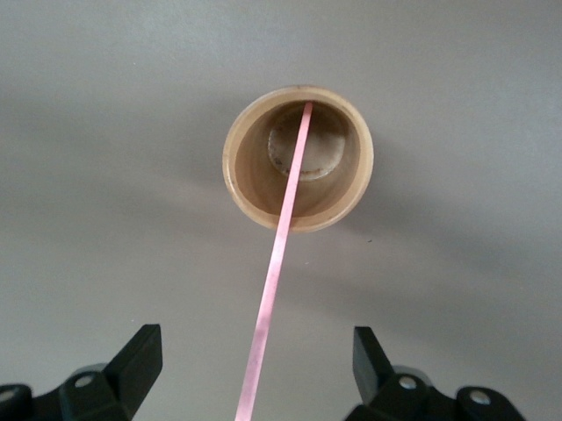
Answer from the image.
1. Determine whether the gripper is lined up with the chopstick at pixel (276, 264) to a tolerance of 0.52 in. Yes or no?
no
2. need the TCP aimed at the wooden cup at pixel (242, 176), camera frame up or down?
up
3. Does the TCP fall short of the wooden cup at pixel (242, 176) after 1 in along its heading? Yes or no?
yes
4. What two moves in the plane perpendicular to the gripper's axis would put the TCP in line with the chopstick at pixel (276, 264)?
right: 0.3 in, up: 1.2 in
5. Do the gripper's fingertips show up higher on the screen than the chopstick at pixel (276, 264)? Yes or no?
no
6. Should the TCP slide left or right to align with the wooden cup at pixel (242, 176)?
left
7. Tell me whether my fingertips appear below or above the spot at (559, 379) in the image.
above
